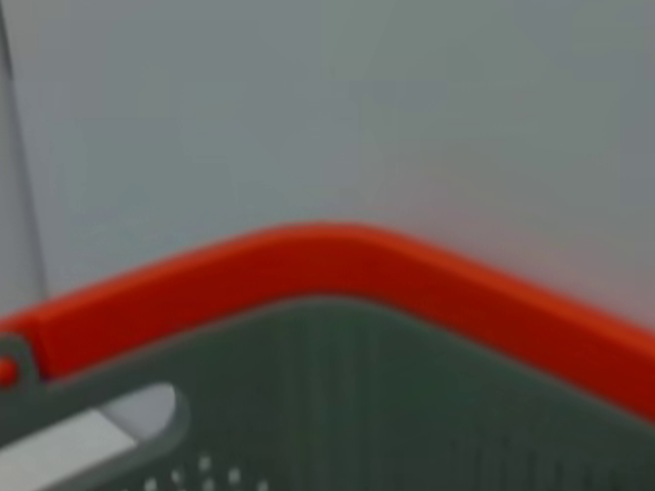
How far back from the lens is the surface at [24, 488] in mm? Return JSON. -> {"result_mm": 577}
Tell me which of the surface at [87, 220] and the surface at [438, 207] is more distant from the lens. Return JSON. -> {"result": "surface at [87, 220]"}
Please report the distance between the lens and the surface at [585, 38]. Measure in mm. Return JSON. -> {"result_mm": 339}
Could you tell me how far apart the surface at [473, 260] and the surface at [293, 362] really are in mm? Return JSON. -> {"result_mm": 72}
